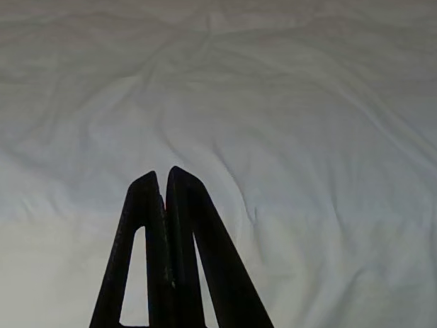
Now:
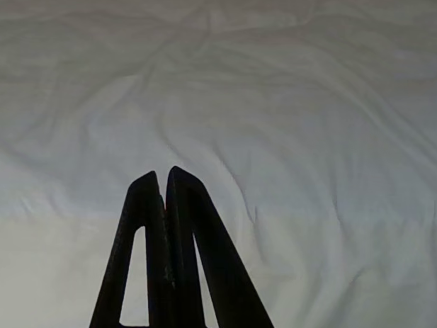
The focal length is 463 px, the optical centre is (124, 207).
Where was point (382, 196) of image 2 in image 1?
[381, 196]
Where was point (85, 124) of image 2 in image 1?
[85, 124]
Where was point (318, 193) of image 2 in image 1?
[317, 193]
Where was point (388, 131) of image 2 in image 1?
[387, 132]
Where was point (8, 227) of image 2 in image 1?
[8, 227]
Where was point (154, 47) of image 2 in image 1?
[154, 48]
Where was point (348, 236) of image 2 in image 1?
[348, 237]
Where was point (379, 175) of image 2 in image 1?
[378, 175]
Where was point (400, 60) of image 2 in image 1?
[399, 61]
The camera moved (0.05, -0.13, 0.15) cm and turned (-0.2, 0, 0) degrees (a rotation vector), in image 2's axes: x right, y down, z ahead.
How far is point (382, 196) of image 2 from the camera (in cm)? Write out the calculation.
In image 1: (381, 196)
Lens distortion: small
With the camera's turn undone = (381, 196) rotated by (0.2, 0, 0) degrees = (381, 194)
Shift in y = 194 - 196 = -2 px, too small to triangulate
Depth ≈ 37.6 cm
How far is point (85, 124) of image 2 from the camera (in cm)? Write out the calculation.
In image 1: (85, 124)
Lens distortion: small
With the camera's turn undone = (85, 124) rotated by (0.2, 0, 0) degrees = (85, 122)
Shift in y = 122 - 124 = -2 px, too small to triangulate
Depth ≈ 42.0 cm
